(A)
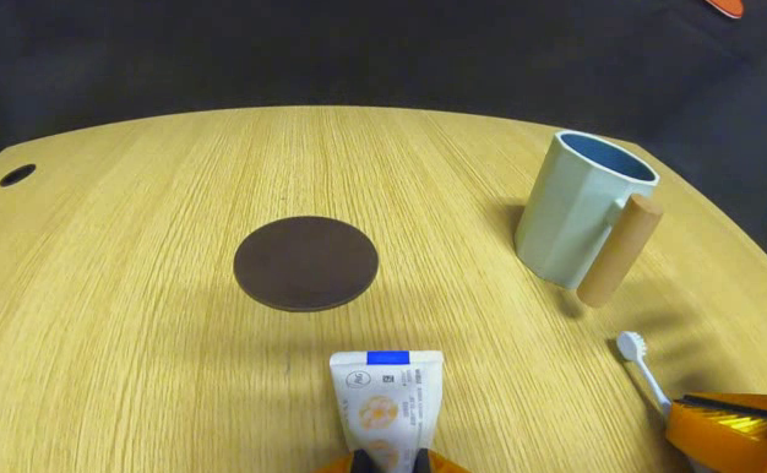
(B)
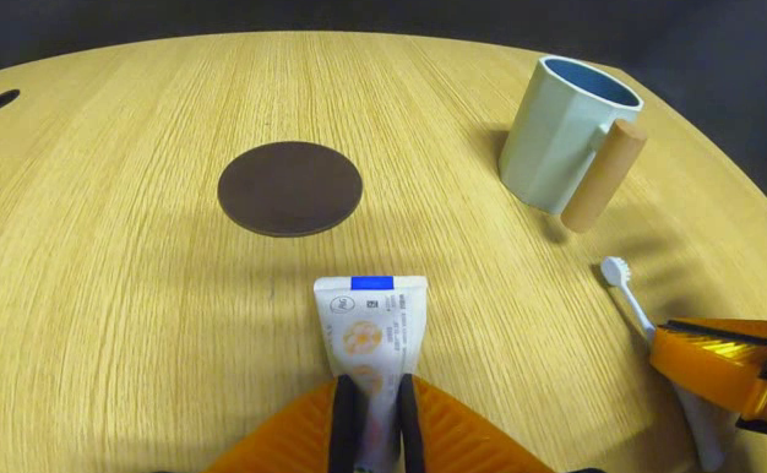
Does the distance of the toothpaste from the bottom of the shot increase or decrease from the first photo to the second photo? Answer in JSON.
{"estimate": "increase"}
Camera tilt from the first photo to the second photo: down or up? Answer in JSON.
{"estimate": "down"}
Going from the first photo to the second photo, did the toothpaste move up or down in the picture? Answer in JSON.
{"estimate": "up"}
